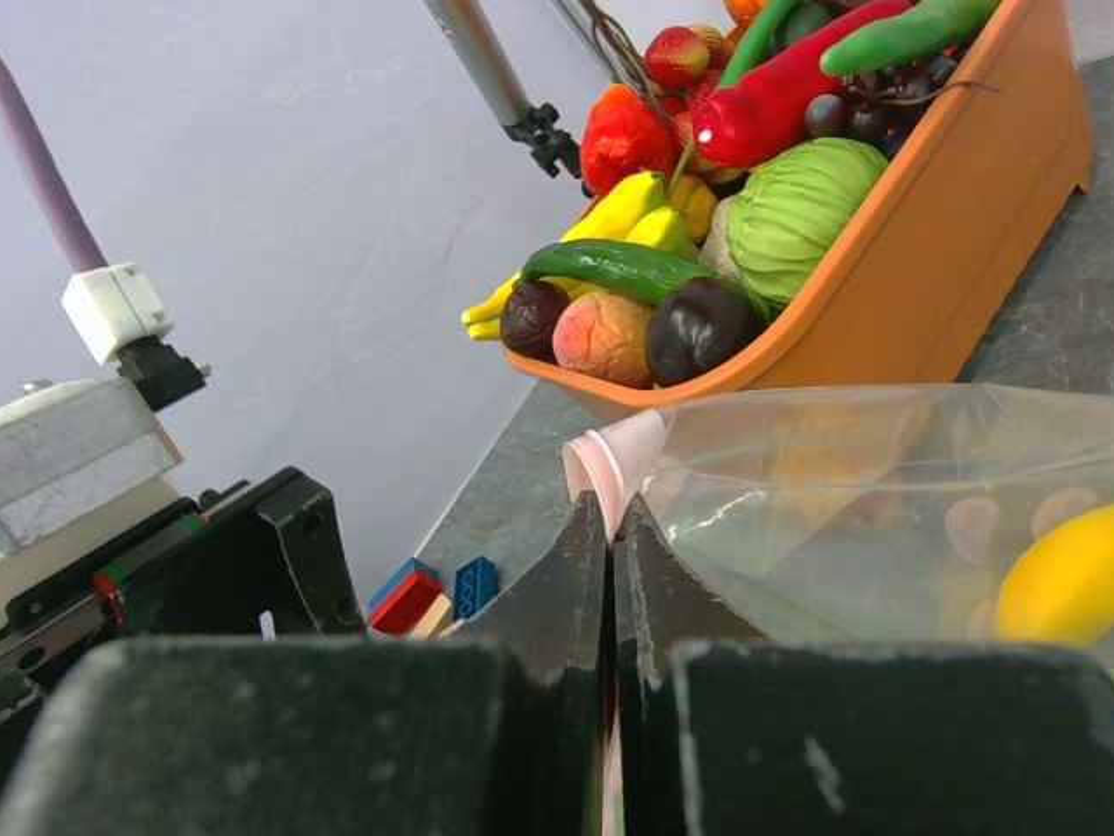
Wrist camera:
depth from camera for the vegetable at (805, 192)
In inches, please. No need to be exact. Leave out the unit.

14

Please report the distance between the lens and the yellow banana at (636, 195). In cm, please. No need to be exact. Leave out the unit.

44

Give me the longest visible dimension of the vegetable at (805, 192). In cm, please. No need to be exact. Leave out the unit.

8

